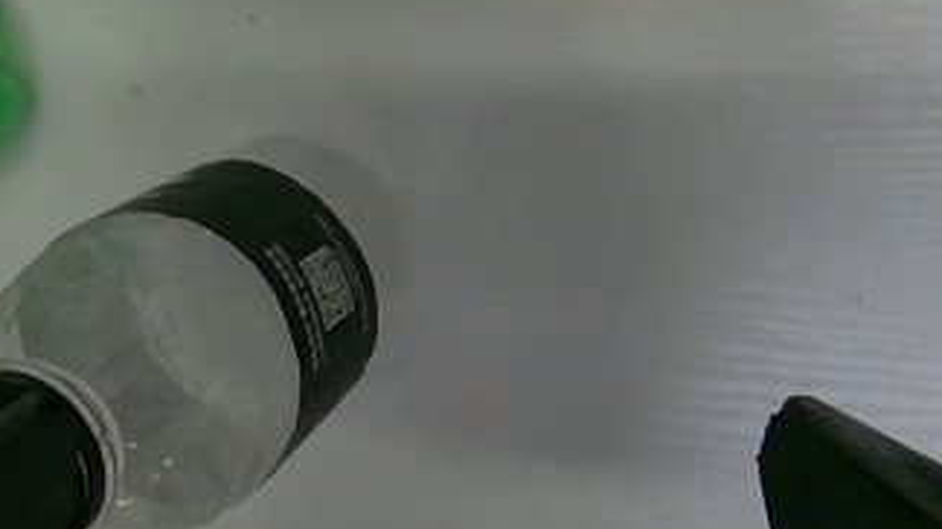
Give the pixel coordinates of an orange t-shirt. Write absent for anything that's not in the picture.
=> absent
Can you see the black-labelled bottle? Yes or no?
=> yes
